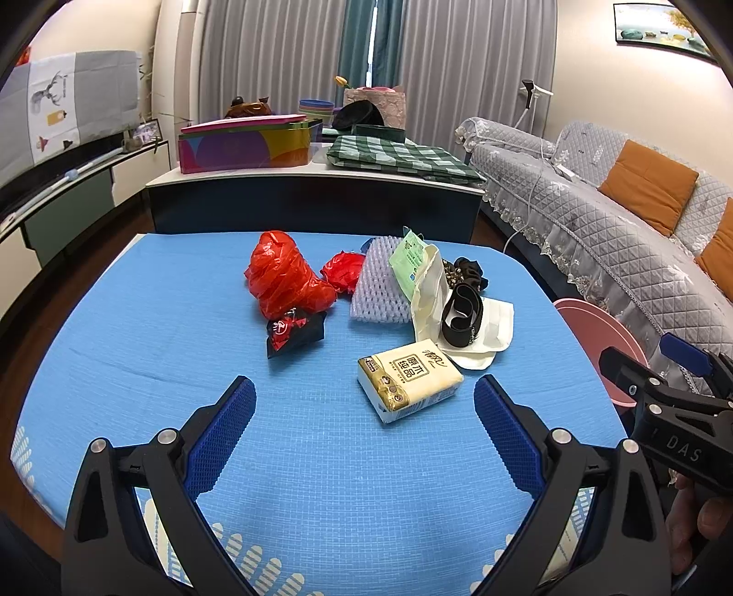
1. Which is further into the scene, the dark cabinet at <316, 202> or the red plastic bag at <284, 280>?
The dark cabinet.
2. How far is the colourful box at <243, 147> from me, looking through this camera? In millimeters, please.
377 mm.
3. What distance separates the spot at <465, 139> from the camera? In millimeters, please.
1533 mm.
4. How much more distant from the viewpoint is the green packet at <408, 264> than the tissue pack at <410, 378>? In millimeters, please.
73 mm.
